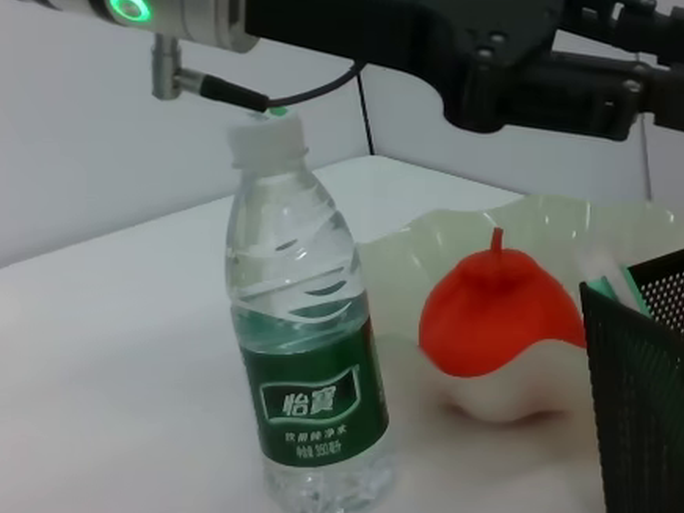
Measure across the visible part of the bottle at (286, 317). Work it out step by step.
Actual span ≈ 5.6 cm
Endpoints: (236, 327), (365, 302)
Apparent span = √((365 - 236)² + (327 - 302)²) = 131 px
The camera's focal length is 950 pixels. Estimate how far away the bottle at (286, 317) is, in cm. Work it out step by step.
Depth = focal length · actual span / apparent span = 950 · 5.6 / 131 = 40.6 cm
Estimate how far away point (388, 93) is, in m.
0.95
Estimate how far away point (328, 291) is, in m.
0.40
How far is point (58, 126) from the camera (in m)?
0.86
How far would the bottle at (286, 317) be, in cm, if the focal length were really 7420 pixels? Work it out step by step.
Depth = focal length · actual span / apparent span = 7420 · 5.6 / 131 = 317.2 cm
